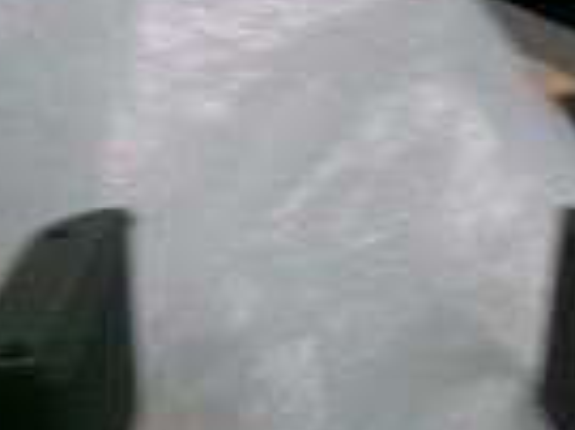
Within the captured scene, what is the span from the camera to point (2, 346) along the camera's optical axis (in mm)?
79

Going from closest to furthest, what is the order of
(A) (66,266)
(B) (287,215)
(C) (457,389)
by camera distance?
(A) (66,266) < (C) (457,389) < (B) (287,215)

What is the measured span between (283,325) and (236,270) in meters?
0.013

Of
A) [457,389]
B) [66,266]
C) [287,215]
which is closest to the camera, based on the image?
[66,266]

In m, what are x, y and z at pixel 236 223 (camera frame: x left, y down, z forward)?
(0.008, 0.002, 0.143)

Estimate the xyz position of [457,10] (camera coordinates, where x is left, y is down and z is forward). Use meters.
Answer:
(-0.031, -0.037, 0.174)

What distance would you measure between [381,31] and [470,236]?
51 millimetres

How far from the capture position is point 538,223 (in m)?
0.137

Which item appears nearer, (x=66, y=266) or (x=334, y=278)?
(x=66, y=266)

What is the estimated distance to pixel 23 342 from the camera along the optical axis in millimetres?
80

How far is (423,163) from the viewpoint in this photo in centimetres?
14.5

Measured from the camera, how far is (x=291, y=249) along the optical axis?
0.137m

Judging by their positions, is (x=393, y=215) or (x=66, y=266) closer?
(x=66, y=266)

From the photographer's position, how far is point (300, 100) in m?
0.162

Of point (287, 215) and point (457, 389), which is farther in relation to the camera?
point (287, 215)

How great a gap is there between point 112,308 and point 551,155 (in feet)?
0.280

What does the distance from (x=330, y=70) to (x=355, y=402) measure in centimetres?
6.7

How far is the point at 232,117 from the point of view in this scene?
16.3cm

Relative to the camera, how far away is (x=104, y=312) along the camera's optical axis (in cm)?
9.1

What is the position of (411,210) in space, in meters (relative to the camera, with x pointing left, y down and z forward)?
(-0.018, 0.000, 0.137)

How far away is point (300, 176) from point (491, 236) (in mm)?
32

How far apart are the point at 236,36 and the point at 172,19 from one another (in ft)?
0.048

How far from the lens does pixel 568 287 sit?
103 millimetres
